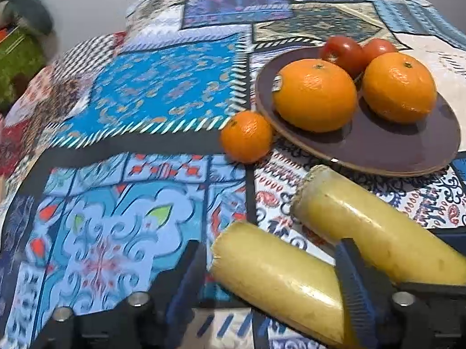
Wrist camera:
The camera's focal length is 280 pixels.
Question: Which one is deeper in the image, the red fruit at column 379, row 46 or the large orange at column 314, row 93?
Answer: The farther one is the red fruit.

Question: For the large orange at column 314, row 93, is its width over 8.2 cm? True or false?
Answer: False.

Question: how far away is the brown plate from the camera in this shot
Answer: The camera is 21.4 cm from the brown plate.

Question: distance from the brown plate at column 372, row 144 to the red fruit at column 379, row 46?
Answer: I get 11.6 cm.

